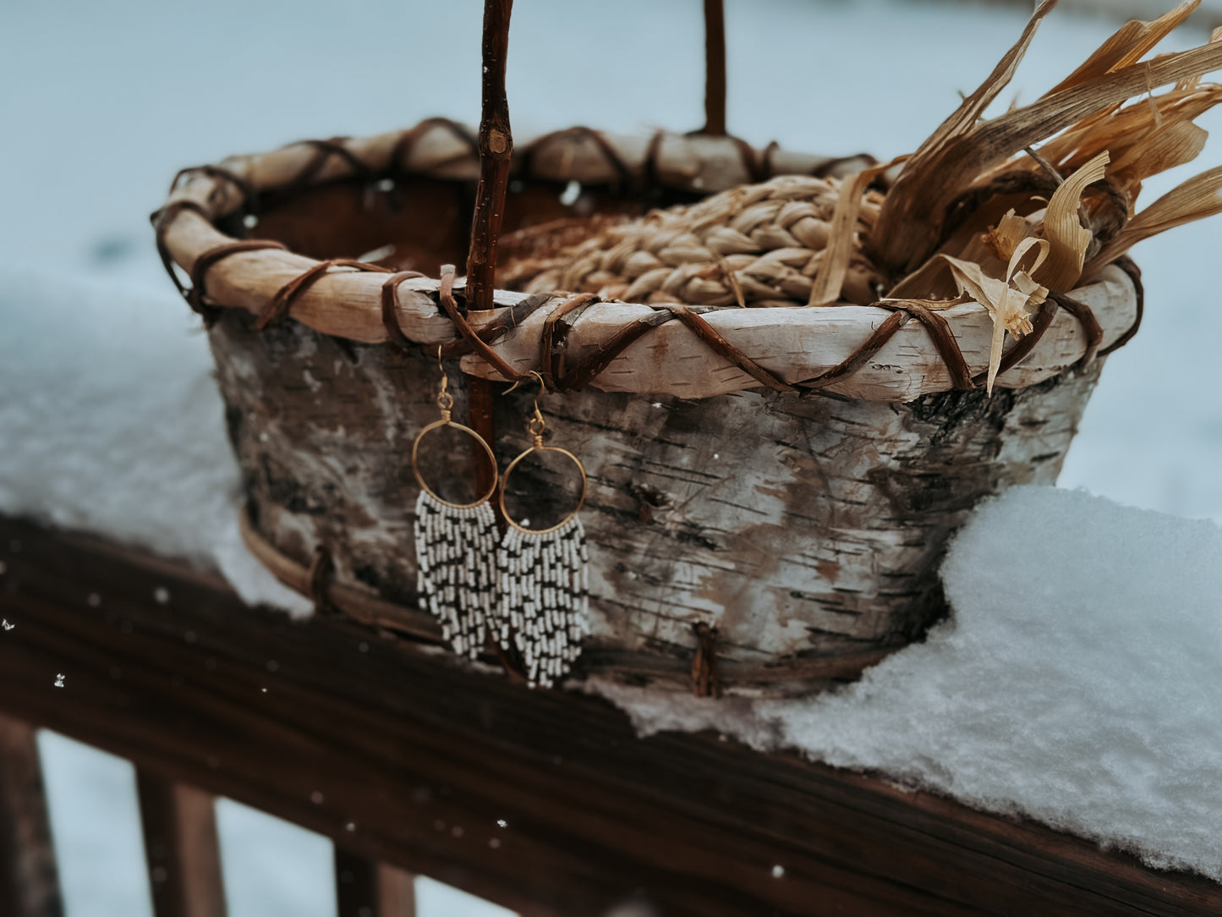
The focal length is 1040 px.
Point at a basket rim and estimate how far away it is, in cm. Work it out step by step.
Location: (667, 339)
Opposite edges: (154, 214), (1115, 346)
Apparent size = √((1115 - 154)² + (346 - 214)²) = 970 px
Real size ≈ 26.1 cm
Distance = focal length × real size / apparent size = 1040 × 26.1 / 970 = 28.0 cm
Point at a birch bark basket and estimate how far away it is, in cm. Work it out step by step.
Location: (649, 431)
Opposite edges: (194, 299), (1052, 482)
Apparent size = √((1052 - 194)² + (482 - 299)²) = 877 px
Real size ≈ 25.4 cm
Distance = focal length × real size / apparent size = 1040 × 25.4 / 877 = 30.1 cm
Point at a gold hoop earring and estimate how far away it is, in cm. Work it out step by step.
Location: (543, 579)
Opposite edges: (540, 379), (545, 685)
Apparent size = √((545 - 540)² + (685 - 379)²) = 306 px
Real size ≈ 8.9 cm
Distance = focal length × real size / apparent size = 1040 × 8.9 / 306 = 30.2 cm
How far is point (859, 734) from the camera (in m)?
0.313
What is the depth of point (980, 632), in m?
0.296
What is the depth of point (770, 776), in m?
0.324
